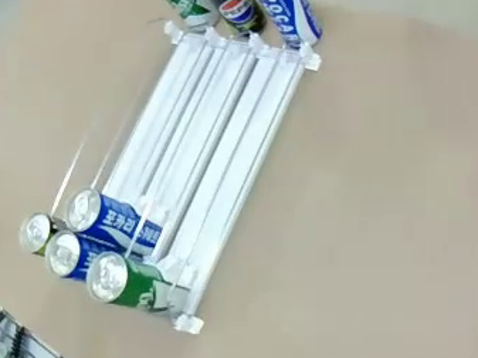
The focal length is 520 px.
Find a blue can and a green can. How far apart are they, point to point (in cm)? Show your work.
Blue can: pixel (102, 219), depth ~ 54.8 cm
Green can: pixel (118, 280), depth ~ 50.5 cm
Offset across the image ~ 6.7 cm
Depth offset = 54.8 - 50.5 = 4.3 cm
Straight-line distance = sqrt(offset across the image**2 + depth offset**2) = sqrt(6.7**2 + 4.3**2) = 8.0 cm
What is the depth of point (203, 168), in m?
0.656
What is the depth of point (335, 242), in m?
0.563
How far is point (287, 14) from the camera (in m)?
0.577
